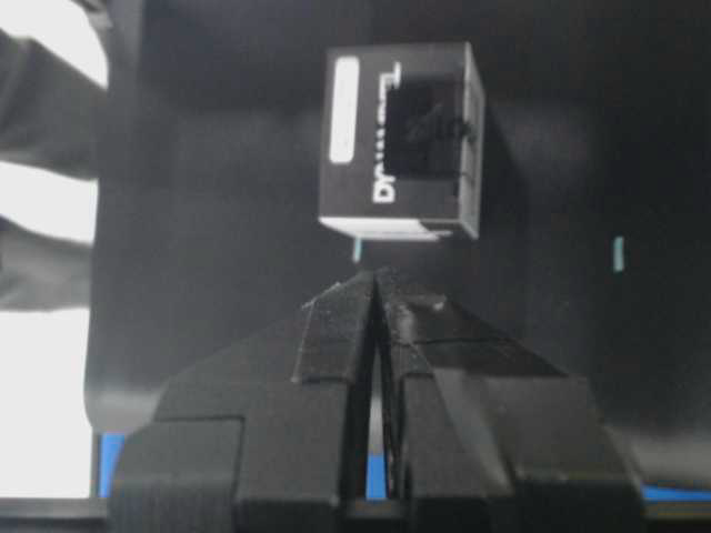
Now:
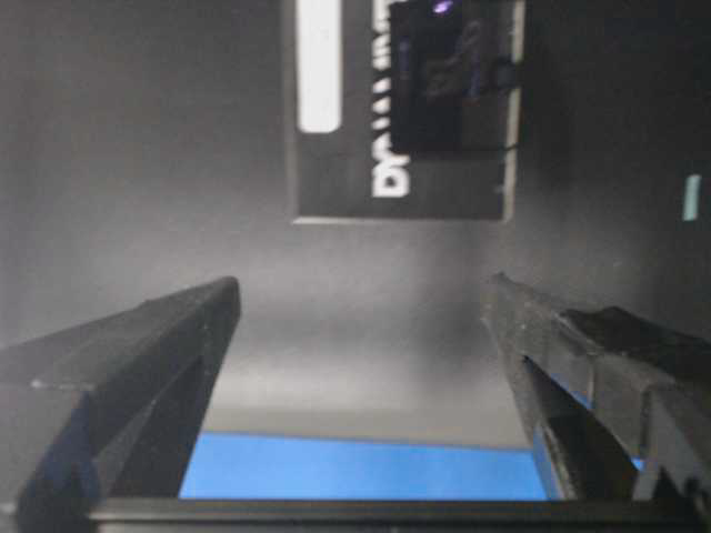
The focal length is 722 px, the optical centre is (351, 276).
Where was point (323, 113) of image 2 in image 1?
[343, 151]
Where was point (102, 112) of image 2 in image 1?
[204, 183]
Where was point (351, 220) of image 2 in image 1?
[356, 219]
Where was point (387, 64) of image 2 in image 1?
[384, 120]
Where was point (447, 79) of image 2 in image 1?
[421, 129]
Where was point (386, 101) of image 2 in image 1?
[382, 142]
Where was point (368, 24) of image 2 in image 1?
[374, 96]
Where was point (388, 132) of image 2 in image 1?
[383, 161]
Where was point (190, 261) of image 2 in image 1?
[249, 291]
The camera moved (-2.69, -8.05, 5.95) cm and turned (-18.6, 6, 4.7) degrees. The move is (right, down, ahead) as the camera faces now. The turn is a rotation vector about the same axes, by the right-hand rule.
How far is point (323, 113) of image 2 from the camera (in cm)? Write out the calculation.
Same point in image 1: (343, 151)
Lens distortion: small
Without the rotation = (343, 151) rotated by (18.6, -6, -4.7) degrees = (239, -112)
Parallax in y = -112 − 113 = -225 px
Pixels from centre = -112 − 276 = -388 px
Depth = (focal length × move down − pixels from centre × move ahead) / parallax = (722 × (-8.05) − (-388) × 5.95) / (-225) = (-5812.1 − (-2308.6)) / (-225) = -3503.5 / (-225) = 15.6 cm
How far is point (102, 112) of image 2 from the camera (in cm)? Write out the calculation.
Same point in image 1: (204, 183)
Lens distortion: small
Without the rotation = (204, 183) rotated by (18.6, -6, -4.7) degrees = (85, -64)
Parallax in y = -64 − 112 = -176 px
Pixels from centre = -64 − 276 = -340 px
Depth = (focal length × move down − pixels from centre × move ahead) / parallax = (722 × (-8.05) − (-340) × 5.95) / (-176) = (-5812.1 − (-2023)) / (-176) = -3789.1 / (-176) = 21.5 cm
